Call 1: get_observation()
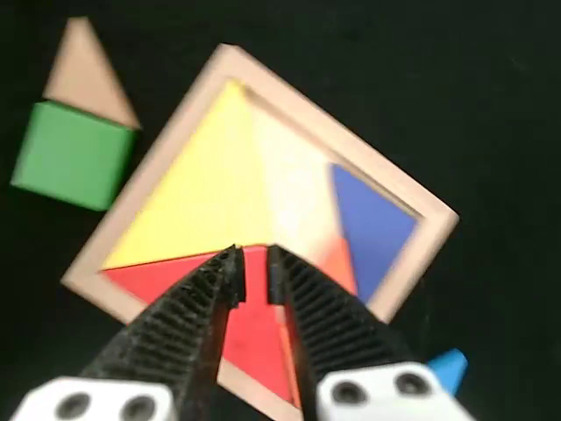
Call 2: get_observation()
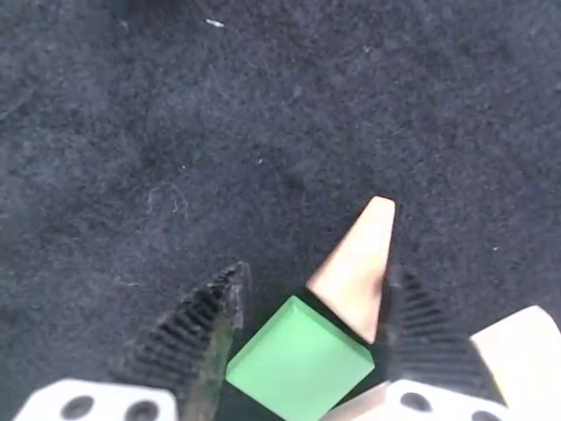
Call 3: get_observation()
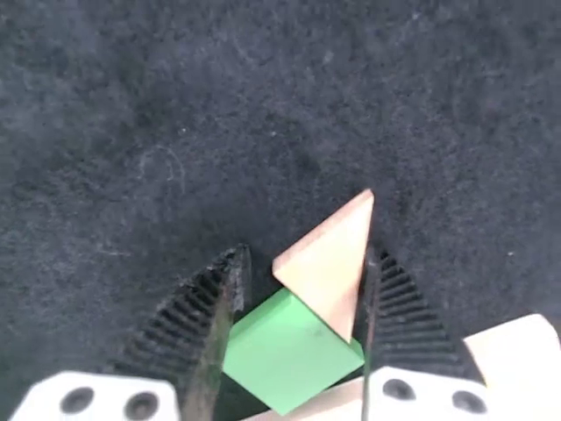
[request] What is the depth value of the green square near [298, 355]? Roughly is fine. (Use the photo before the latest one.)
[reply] 5 inches
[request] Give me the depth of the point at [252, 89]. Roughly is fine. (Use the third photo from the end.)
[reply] 7 inches
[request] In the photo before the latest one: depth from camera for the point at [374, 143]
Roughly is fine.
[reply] 5 inches
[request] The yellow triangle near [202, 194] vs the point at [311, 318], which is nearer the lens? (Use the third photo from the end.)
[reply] the point at [311, 318]
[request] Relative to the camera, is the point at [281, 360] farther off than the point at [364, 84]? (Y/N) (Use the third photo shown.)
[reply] Y
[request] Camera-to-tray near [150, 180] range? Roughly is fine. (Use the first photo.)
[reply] 7 inches
